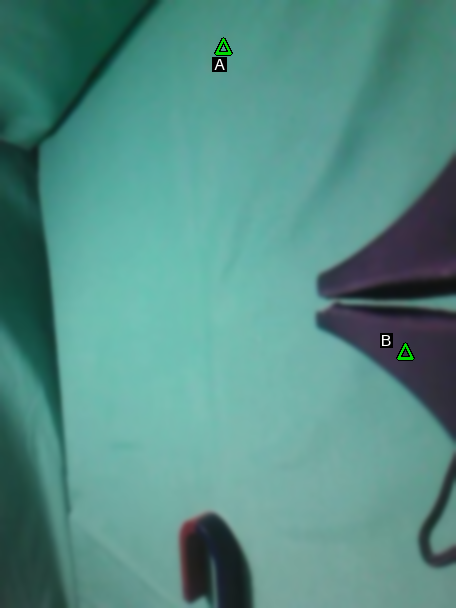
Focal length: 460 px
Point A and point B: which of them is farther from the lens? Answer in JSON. {"value": "point A"}
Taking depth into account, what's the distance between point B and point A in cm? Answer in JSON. {"value_cm": 32.4}
